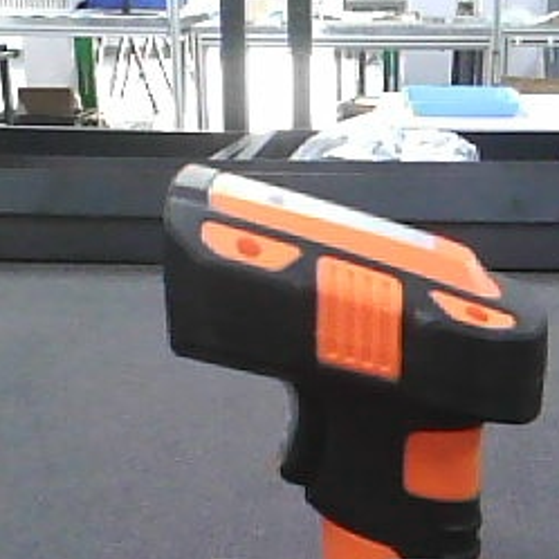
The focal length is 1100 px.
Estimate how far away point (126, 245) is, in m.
0.918
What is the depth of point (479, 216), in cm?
89.1
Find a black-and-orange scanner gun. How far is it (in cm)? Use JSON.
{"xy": [402, 346], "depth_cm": 26.3}
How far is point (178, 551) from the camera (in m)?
0.473
